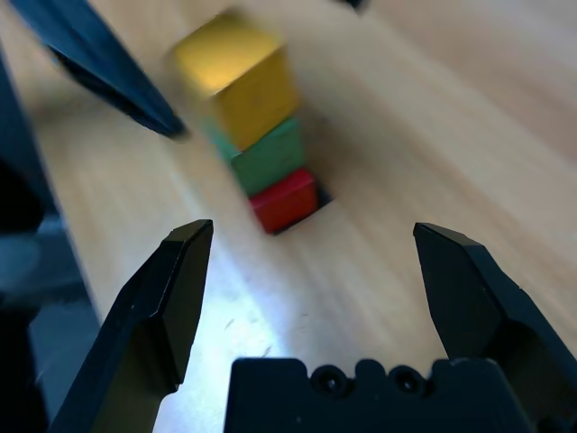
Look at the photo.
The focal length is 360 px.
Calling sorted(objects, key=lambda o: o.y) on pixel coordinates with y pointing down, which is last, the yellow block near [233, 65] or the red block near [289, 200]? The red block
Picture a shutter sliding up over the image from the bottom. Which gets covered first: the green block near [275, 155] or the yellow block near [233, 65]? The green block
